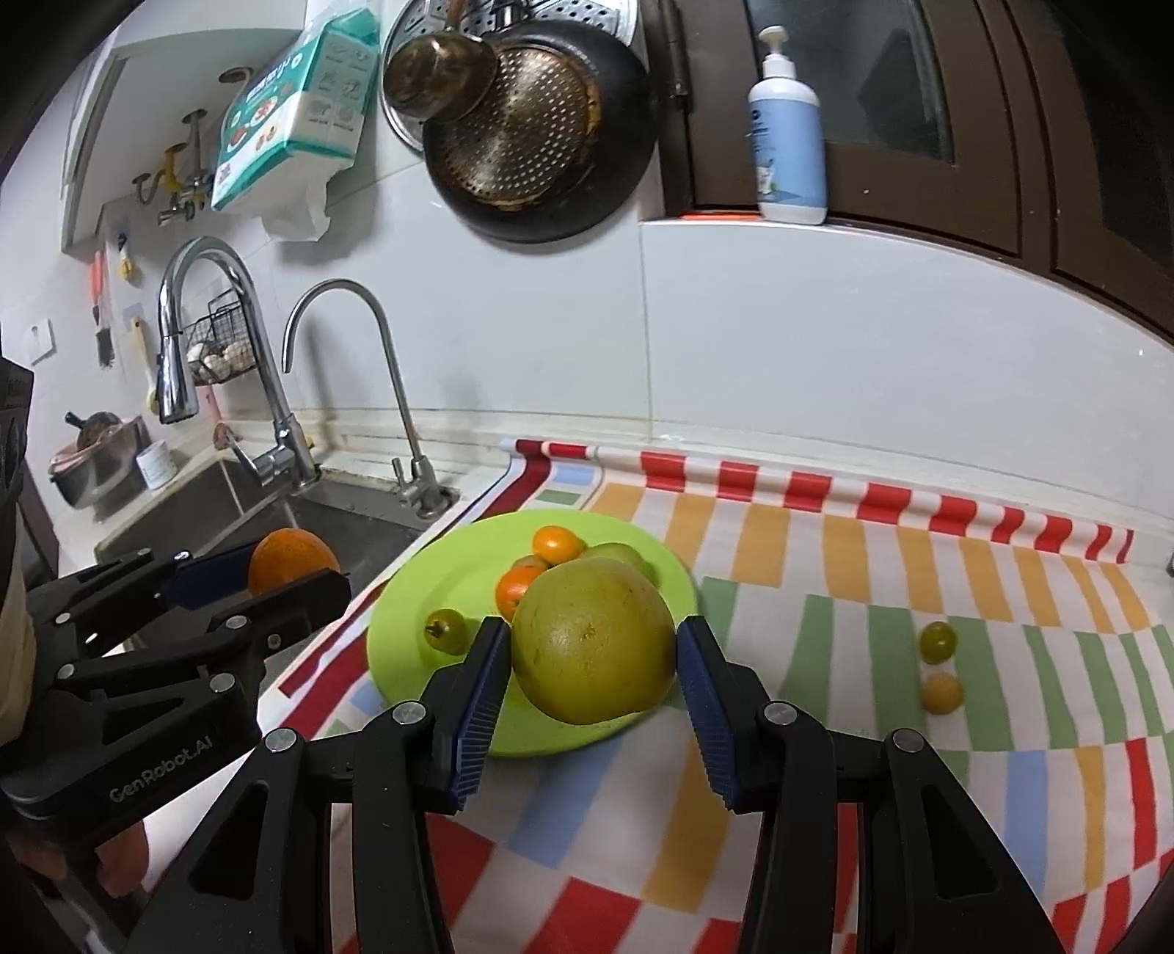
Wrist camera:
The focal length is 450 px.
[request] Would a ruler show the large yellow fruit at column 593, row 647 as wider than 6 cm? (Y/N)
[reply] N
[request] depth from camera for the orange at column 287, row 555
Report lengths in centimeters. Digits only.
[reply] 13.3
